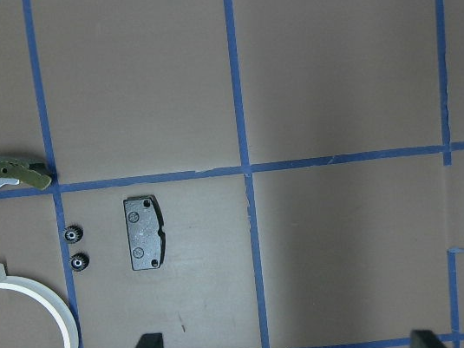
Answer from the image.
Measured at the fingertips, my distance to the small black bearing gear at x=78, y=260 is 414 mm.
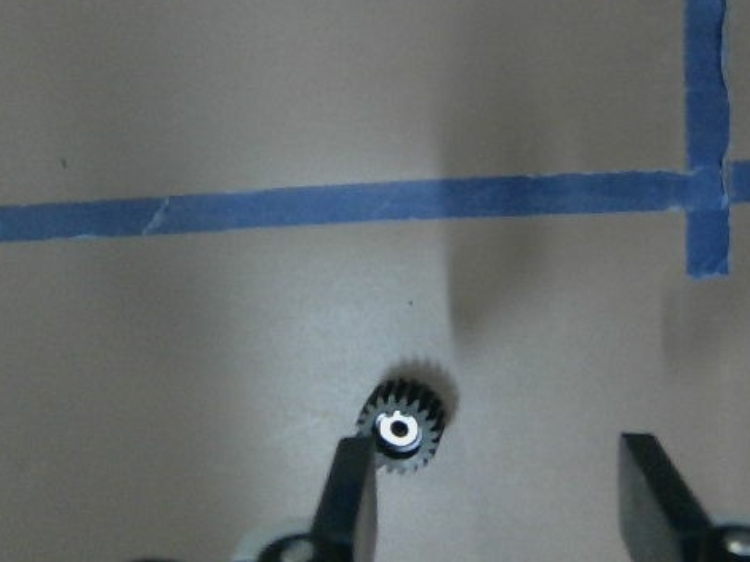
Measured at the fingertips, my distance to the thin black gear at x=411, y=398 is 38 mm.
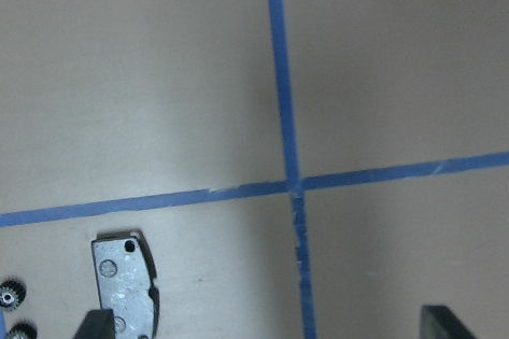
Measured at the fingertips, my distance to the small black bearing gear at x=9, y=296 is 293 mm.
